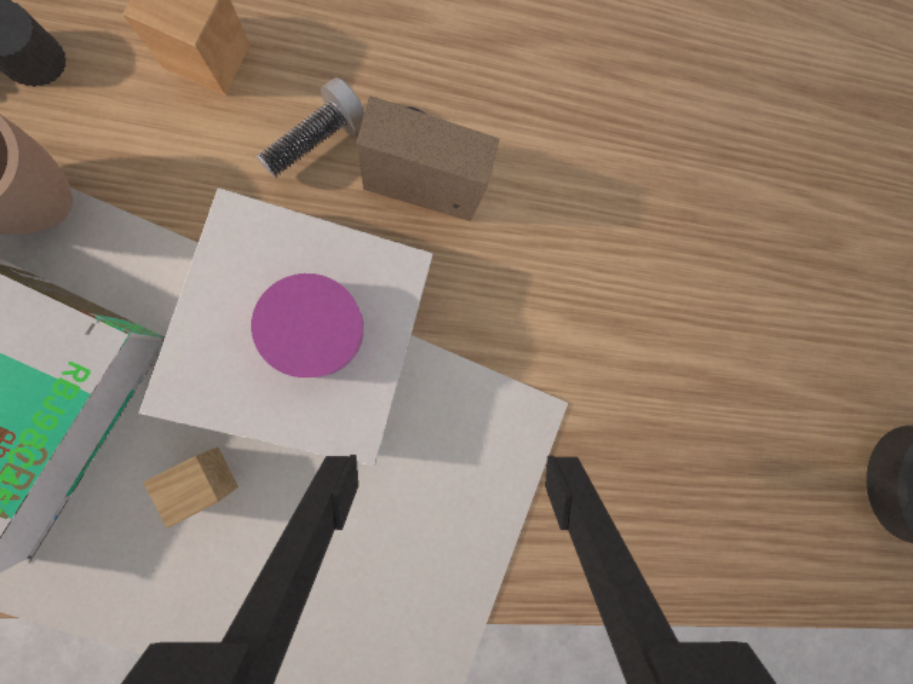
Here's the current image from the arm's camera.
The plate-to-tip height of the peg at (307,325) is 1.8cm.
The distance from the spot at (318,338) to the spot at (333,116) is 14.0cm.
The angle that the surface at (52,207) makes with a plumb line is 14 deg.
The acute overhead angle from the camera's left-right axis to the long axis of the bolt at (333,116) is 43 deg.
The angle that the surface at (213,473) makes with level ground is 89 deg.
